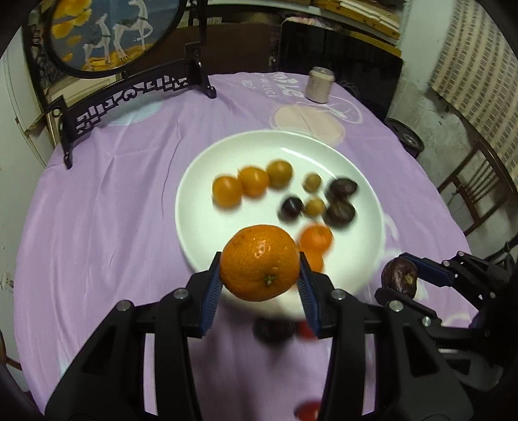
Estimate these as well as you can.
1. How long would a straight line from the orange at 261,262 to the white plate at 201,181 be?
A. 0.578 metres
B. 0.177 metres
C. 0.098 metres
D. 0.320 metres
B
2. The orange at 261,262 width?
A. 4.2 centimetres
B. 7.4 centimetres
A
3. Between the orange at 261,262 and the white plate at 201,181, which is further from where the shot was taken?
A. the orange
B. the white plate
B
